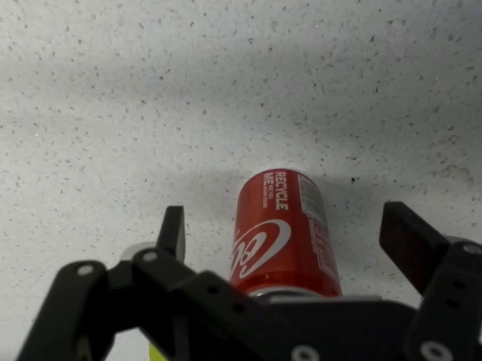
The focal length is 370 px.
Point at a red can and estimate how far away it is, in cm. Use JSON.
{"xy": [282, 264], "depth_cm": 16.7}
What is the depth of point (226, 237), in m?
0.281
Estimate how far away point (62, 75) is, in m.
0.228
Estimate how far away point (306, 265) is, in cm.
16.8
